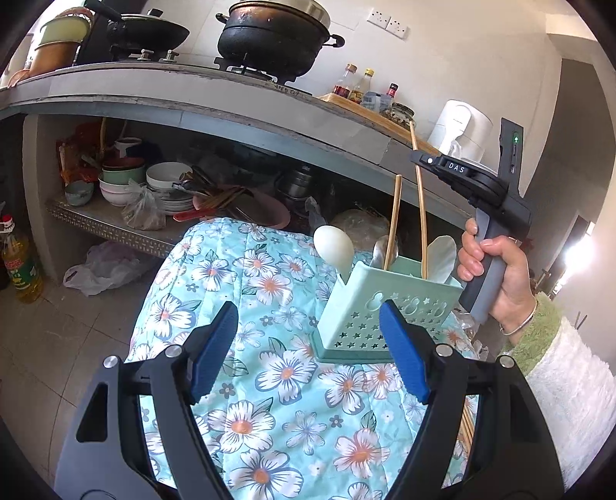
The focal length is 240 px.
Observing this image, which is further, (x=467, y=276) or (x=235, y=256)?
(x=235, y=256)

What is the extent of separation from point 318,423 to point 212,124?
1.574 ft

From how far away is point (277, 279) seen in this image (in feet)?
1.21

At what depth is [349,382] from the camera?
261 millimetres

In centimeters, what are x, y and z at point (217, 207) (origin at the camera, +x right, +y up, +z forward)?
(-23.3, 9.4, 56.1)

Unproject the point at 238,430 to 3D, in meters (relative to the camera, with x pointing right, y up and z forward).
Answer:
(-0.069, -0.181, 0.169)

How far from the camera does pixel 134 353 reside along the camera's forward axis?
0.20 m

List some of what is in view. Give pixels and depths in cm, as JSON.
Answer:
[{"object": "floral-covered table", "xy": [270, 385], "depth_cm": 22.6}, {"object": "mint-green utensil caddy", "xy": [362, 319], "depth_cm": 26.1}, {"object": "white spoon", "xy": [334, 246], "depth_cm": 28.3}]

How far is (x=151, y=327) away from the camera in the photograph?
227 millimetres

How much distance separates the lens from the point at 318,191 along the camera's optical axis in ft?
2.91

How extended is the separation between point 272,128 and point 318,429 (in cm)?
42.3

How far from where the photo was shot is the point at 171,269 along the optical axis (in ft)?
1.06

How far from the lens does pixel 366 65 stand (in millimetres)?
736

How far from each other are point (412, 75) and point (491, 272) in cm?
97.8

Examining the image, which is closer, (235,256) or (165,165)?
(235,256)

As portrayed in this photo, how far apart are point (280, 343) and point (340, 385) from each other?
9.3 centimetres

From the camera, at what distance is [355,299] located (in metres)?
0.24

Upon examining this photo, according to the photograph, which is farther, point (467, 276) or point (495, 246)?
point (467, 276)
